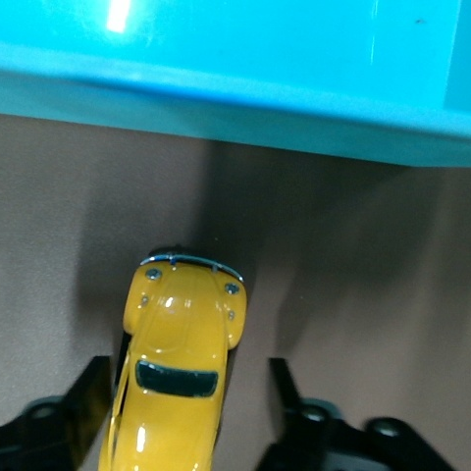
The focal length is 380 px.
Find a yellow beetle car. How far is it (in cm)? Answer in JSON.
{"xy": [187, 299], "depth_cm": 14.0}
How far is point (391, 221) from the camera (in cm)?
17.1
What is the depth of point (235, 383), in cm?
17.3
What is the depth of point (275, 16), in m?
0.157
